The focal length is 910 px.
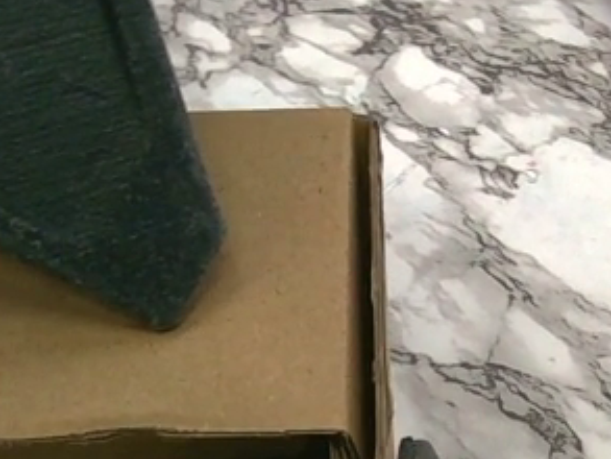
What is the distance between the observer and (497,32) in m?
0.279

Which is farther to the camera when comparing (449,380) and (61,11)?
(449,380)

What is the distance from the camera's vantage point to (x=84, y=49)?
0.291 ft

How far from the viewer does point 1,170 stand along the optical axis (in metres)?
0.087

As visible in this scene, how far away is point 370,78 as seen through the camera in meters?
0.271

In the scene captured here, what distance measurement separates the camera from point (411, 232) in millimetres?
227

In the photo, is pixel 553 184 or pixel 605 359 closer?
pixel 605 359

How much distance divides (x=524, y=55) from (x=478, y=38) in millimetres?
16

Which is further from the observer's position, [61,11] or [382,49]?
[382,49]

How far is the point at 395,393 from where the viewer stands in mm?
194

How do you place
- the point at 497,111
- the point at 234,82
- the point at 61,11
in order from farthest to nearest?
1. the point at 234,82
2. the point at 497,111
3. the point at 61,11

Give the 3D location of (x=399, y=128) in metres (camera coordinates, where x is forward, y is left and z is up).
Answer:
(0.254, -0.027, 0.027)

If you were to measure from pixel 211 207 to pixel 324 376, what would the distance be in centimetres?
2.1

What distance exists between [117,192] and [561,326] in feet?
0.447

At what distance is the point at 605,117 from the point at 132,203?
0.614 ft

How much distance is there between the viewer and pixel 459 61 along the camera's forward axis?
271mm

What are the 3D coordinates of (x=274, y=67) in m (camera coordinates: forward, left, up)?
(0.279, 0.008, 0.047)

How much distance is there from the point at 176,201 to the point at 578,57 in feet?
0.666

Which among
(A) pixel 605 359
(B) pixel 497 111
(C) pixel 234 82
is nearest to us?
(A) pixel 605 359

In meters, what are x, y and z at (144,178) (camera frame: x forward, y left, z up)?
(0.092, 0.015, 0.005)

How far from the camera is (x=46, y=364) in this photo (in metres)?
0.092

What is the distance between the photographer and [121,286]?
0.092 m

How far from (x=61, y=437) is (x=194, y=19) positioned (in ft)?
0.757
